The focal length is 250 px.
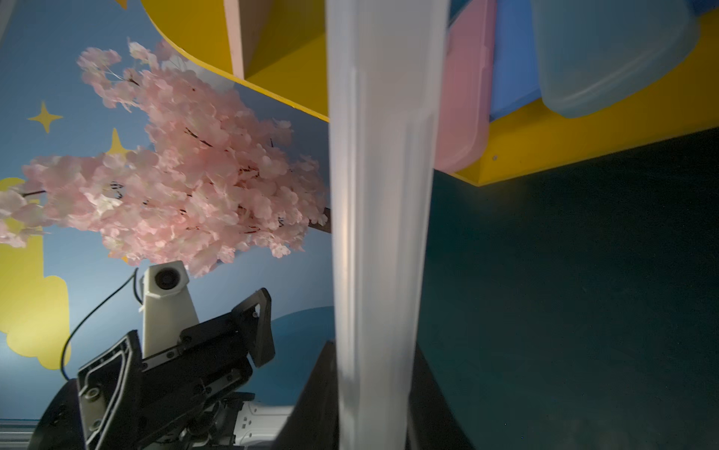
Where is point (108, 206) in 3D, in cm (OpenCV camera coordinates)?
(-33.4, -0.6, 33.3)

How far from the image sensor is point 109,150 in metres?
0.60

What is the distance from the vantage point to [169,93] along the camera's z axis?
0.40 metres

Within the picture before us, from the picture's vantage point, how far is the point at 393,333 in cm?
7.0

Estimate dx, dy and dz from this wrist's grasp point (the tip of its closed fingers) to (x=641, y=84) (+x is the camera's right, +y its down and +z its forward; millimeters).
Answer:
(175, -124, 61)

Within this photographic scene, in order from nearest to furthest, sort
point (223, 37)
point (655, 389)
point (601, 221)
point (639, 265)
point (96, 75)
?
1. point (655, 389)
2. point (639, 265)
3. point (601, 221)
4. point (223, 37)
5. point (96, 75)

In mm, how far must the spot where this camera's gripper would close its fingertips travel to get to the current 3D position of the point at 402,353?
28

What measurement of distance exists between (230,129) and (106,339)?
1.913ft

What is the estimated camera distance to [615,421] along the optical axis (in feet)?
0.75

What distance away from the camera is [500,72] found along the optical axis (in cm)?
27.2

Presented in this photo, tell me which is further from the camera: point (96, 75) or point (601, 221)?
point (96, 75)

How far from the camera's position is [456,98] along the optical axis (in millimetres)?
304

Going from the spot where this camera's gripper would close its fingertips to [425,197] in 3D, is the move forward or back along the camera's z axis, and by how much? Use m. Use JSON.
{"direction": "back", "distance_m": 0.030}

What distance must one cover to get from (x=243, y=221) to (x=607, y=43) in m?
0.48

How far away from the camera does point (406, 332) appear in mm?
72

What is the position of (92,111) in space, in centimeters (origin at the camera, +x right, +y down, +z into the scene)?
(-62.6, -21.7, 58.7)

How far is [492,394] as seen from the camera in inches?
13.10

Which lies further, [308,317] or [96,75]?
[308,317]

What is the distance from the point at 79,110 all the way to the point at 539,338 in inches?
38.41

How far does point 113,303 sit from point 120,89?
471 mm

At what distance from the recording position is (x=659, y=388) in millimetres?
210

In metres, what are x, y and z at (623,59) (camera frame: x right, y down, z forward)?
(0.164, -0.087, 0.155)

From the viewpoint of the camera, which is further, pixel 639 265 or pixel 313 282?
pixel 313 282

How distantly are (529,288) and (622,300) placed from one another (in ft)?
0.30

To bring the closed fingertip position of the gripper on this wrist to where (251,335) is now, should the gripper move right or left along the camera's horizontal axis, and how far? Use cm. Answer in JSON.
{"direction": "left", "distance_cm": 11.6}

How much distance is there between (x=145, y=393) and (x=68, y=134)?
0.68 metres

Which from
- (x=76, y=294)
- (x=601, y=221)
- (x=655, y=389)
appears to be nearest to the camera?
(x=655, y=389)
